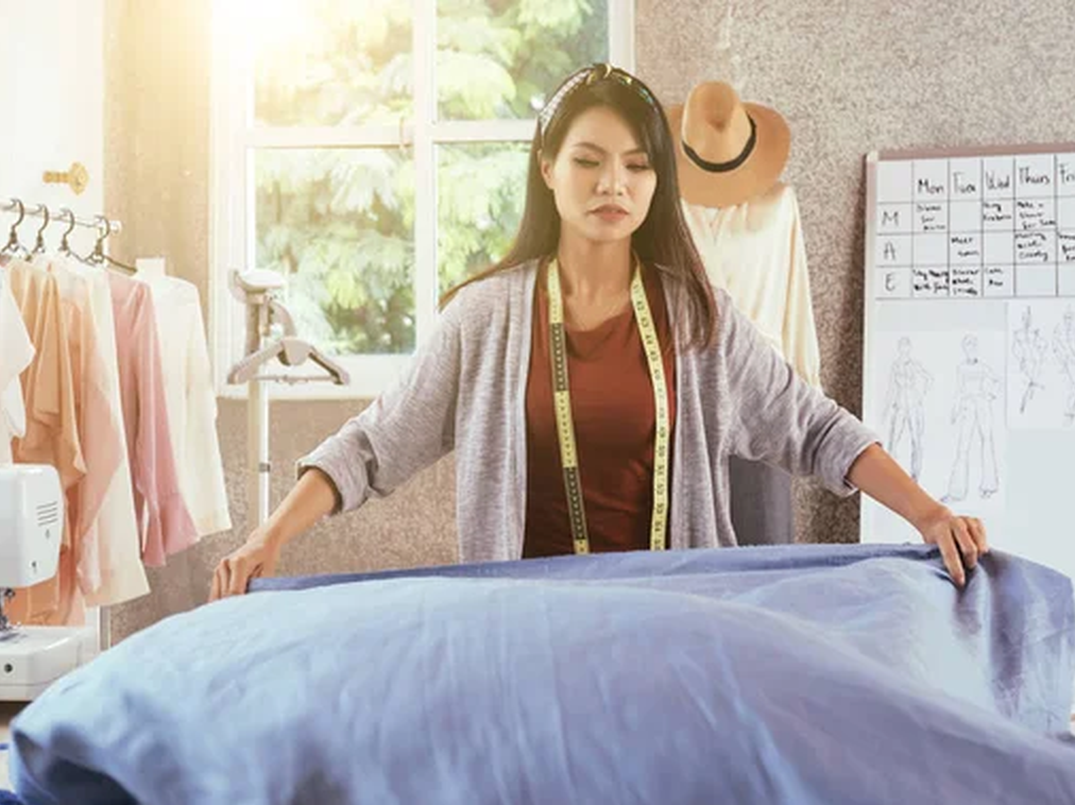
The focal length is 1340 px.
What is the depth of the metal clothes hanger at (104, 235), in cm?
324.3
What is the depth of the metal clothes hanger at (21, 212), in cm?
294.1
